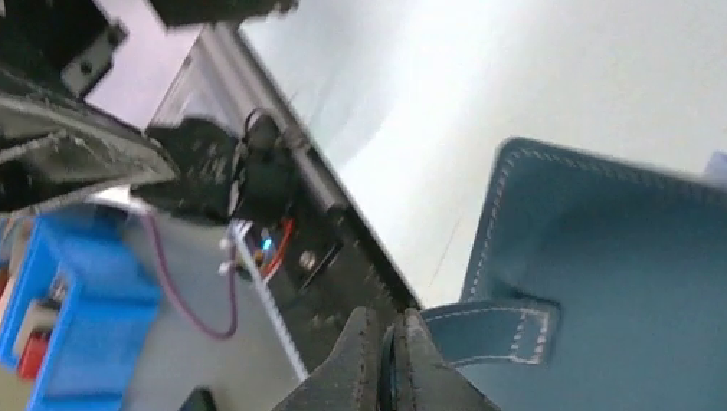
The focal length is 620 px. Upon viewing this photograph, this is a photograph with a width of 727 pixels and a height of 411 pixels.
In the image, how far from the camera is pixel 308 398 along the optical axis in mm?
87

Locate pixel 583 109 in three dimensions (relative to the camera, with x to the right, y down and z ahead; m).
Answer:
(0.151, -0.065, 0.420)

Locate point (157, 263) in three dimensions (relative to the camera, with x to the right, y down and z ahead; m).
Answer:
(-0.261, 0.075, 0.797)

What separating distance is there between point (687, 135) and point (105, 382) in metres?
0.704

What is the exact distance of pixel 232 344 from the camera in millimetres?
653

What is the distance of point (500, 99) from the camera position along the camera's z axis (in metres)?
0.472

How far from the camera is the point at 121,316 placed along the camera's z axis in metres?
0.742

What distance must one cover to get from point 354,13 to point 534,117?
0.800 ft

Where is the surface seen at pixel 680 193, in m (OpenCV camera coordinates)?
(0.082, -0.003, 0.157)

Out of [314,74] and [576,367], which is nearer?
[576,367]

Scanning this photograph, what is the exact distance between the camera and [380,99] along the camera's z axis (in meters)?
0.566

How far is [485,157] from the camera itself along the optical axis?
47.1cm

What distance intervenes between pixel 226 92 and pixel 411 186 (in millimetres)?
325

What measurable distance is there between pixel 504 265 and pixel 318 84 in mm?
494

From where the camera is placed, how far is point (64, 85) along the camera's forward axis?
0.832 feet

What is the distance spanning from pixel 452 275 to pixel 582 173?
32.2 cm

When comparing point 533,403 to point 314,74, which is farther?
point 314,74

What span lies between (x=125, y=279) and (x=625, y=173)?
712 mm

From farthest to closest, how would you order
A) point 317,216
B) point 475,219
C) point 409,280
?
point 317,216 > point 409,280 > point 475,219

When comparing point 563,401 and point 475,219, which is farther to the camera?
point 475,219

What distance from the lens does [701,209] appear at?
0.157 meters

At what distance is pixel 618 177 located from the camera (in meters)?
0.157

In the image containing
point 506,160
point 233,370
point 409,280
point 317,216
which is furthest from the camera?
point 233,370
